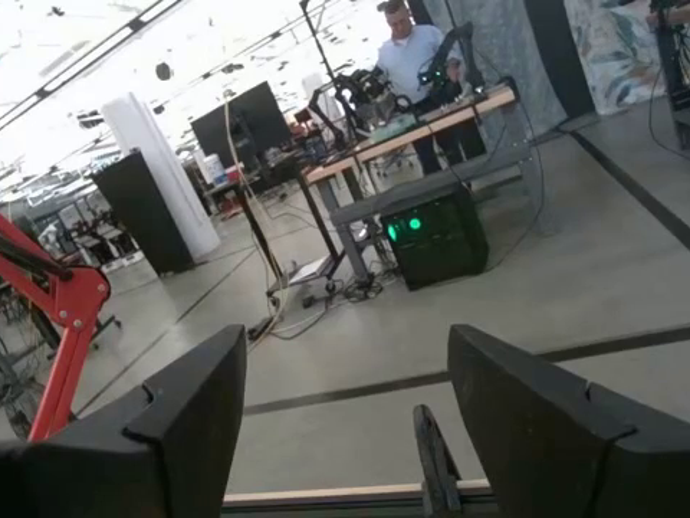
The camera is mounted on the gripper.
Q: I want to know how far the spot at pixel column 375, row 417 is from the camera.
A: Approximately 1.82 m.
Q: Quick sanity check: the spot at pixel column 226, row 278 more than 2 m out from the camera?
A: Yes.
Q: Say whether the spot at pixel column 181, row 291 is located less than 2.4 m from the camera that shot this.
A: No.
